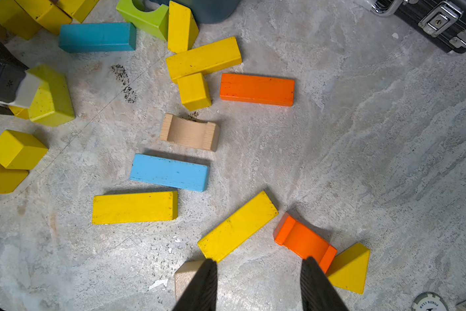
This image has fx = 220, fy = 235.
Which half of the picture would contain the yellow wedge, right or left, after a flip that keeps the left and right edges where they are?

Right

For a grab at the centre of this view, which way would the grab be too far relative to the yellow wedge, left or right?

Left

